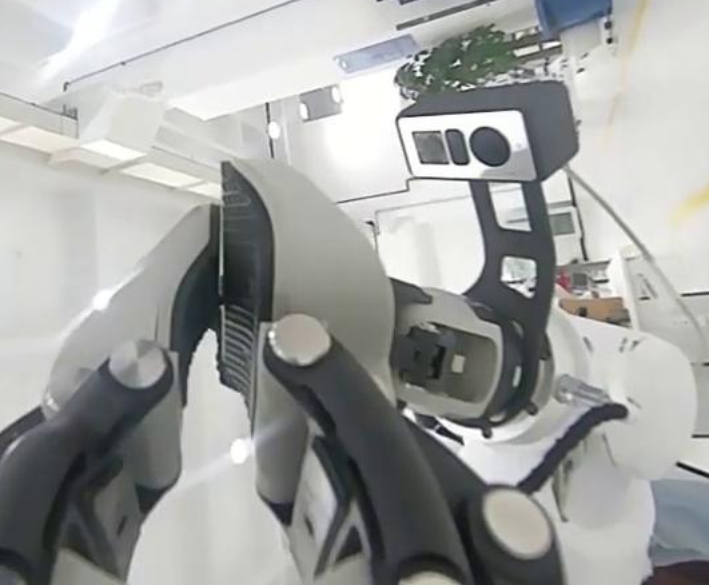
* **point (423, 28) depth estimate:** 481 cm.
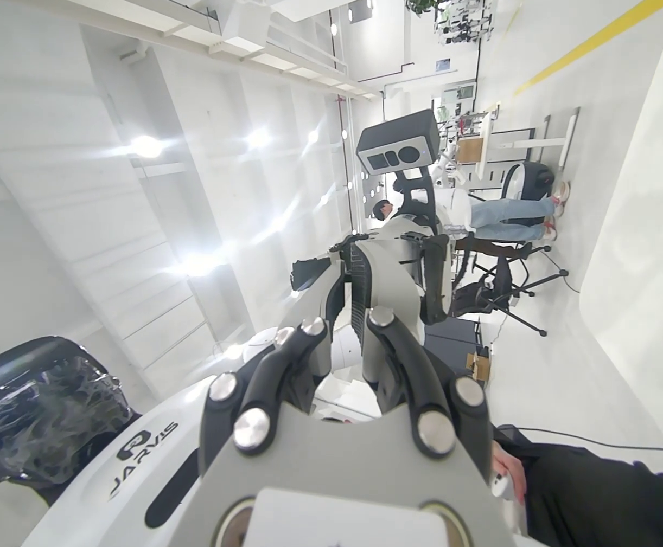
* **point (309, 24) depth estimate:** 485 cm.
